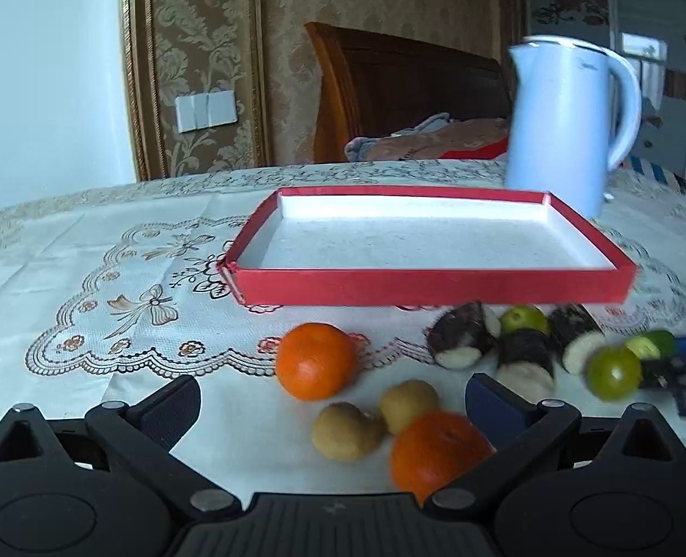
Of point (258, 115) and point (666, 172), the one with the larger depth is point (666, 172).
As the crow flies, point (632, 87) to point (109, 428) is 67 centimeters.
The range from the camera to point (586, 438) is 8 centimeters.
